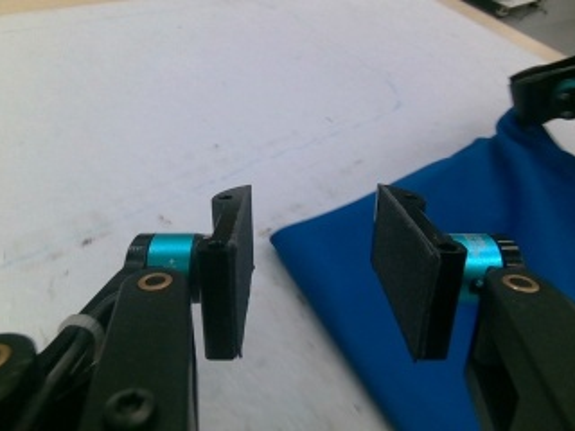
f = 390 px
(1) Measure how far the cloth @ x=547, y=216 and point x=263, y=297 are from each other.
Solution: ~0.157 m
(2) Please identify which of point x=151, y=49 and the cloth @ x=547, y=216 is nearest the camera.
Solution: The cloth @ x=547, y=216
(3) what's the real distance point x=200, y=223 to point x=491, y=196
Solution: ~0.153 m
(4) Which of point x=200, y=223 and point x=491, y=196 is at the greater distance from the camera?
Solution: Point x=491, y=196
